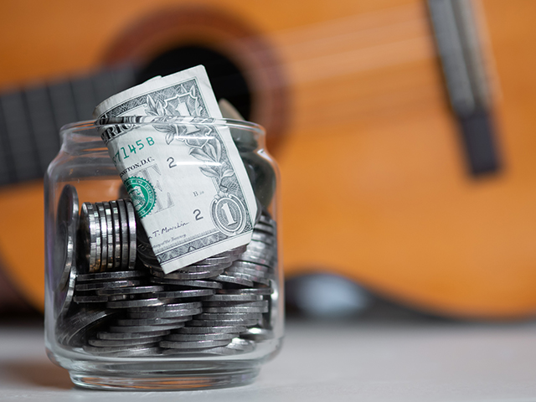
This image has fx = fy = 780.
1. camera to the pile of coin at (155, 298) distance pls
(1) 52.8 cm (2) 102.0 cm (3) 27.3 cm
(3) 27.3 cm
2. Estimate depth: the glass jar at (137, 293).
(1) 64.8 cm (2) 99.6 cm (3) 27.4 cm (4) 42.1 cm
(3) 27.4 cm
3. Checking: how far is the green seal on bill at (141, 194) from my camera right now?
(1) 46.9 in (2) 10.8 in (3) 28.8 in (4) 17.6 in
(2) 10.8 in
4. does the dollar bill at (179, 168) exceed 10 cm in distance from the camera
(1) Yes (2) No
(1) Yes
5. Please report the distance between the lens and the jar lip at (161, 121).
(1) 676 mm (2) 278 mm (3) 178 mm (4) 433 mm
(2) 278 mm
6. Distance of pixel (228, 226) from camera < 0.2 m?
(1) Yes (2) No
(2) No
